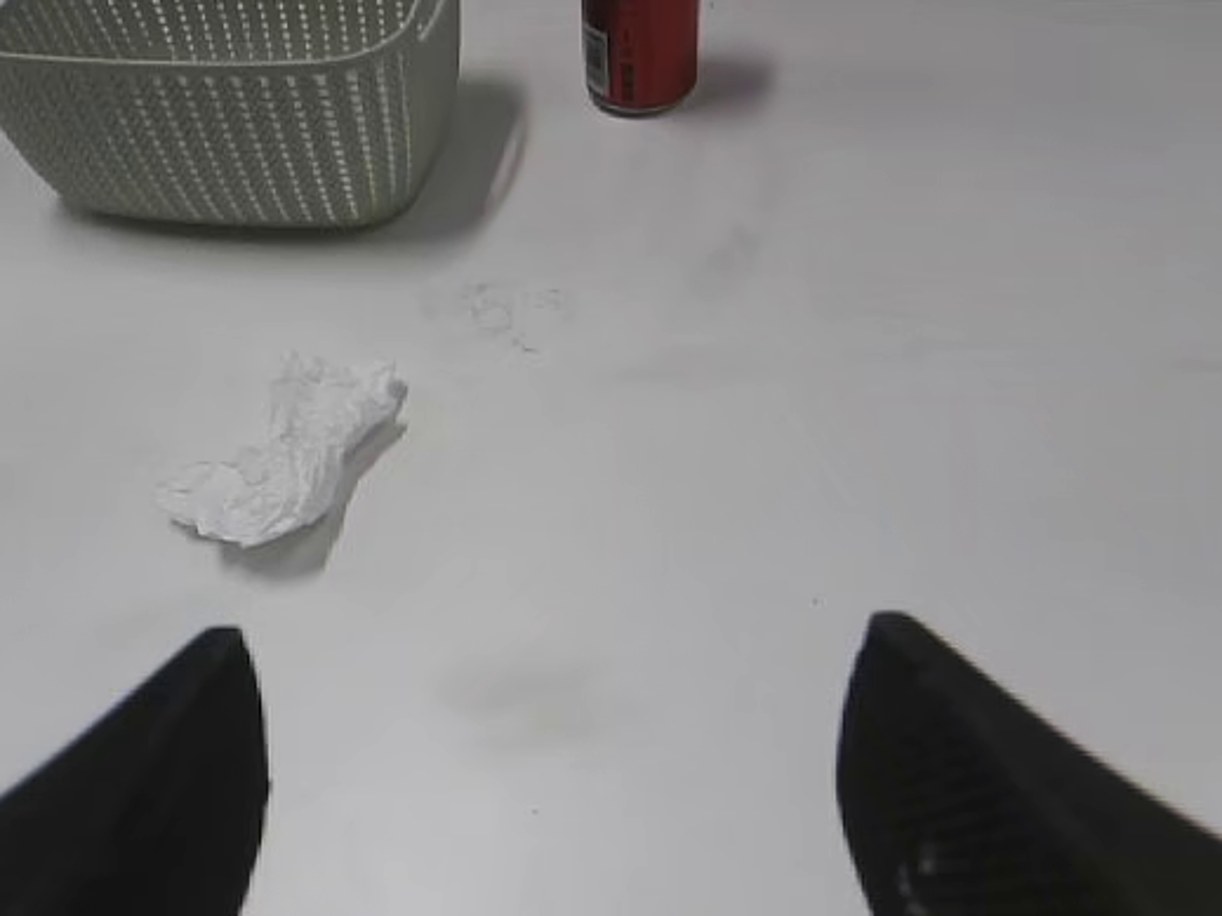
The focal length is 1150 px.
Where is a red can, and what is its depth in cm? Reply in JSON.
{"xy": [643, 29], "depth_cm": 52.2}
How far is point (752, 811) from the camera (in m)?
0.329
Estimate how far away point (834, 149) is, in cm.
52.9
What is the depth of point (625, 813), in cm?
33.1
